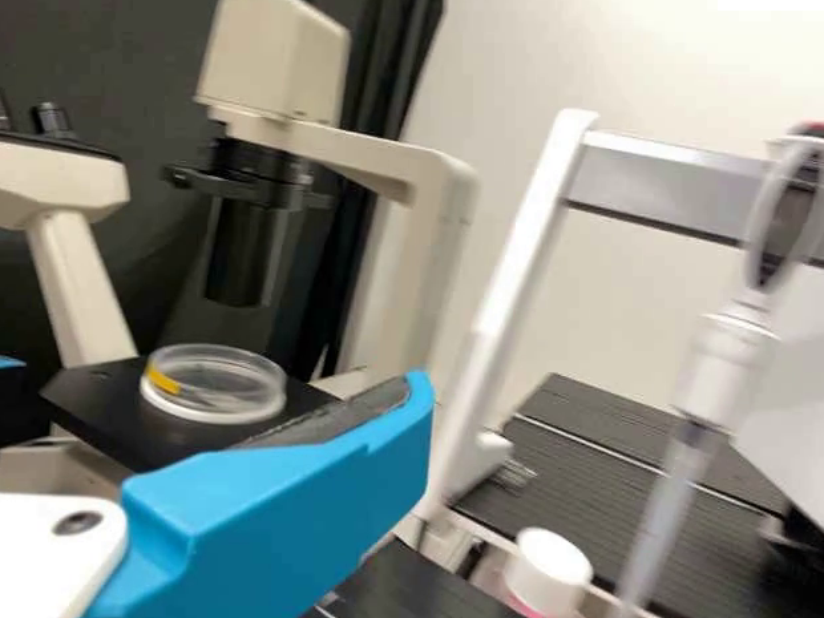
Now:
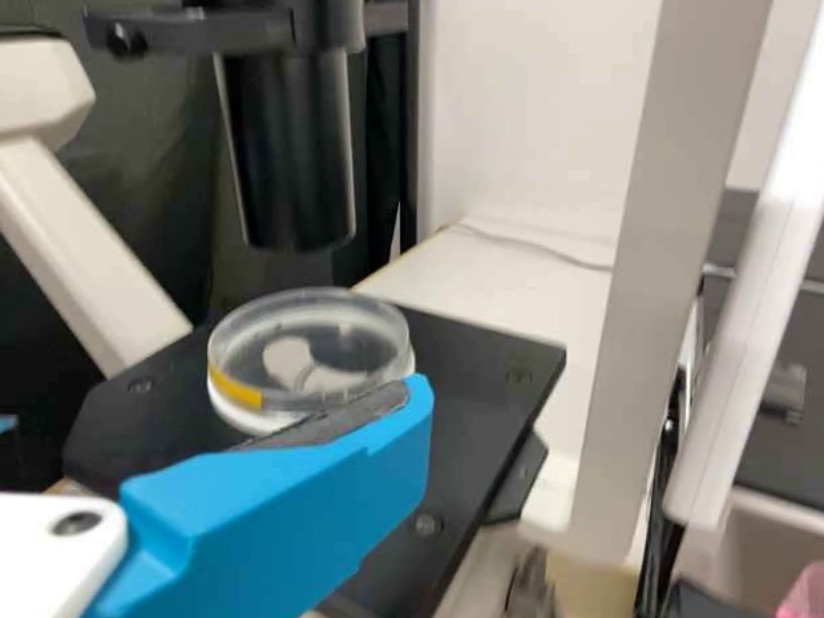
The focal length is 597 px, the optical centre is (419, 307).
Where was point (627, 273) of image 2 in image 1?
[386, 330]
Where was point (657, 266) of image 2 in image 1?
[399, 327]
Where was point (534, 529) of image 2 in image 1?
hidden
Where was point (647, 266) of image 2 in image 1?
[395, 327]
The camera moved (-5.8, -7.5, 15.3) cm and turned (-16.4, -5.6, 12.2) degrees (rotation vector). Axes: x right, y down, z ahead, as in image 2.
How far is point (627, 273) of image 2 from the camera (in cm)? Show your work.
In image 1: (386, 330)
Lens distortion: small
With the camera's turn undone = (386, 330) rotated by (16.4, 5.6, -12.2) degrees = (431, 158)
Shift in x = 431 - 627 = -196 px
Pixels from centre = 431 - 419 = 12 px
Depth = (focal length × move right - pixels from centre × move ahead) / shift = (597 × (-5.8) - 12 × 15.3) / (-196) = (-3462.6 - 183.6) / (-196) = -3646.2 / (-196) = 18.6 cm
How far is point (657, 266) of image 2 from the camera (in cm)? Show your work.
In image 1: (399, 327)
Lens distortion: small
With the camera's turn undone = (399, 327) rotated by (16.4, 5.6, -12.2) degrees = (444, 152)
Shift in x = 444 - 657 = -213 px
Pixels from centre = 444 - 419 = 25 px
Depth = (focal length × move right - pixels from centre × move ahead) / shift = (597 × (-5.8) - 25 × 15.3) / (-213) = (-3462.6 - 382.5) / (-213) = -3845.1 / (-213) = 18.1 cm
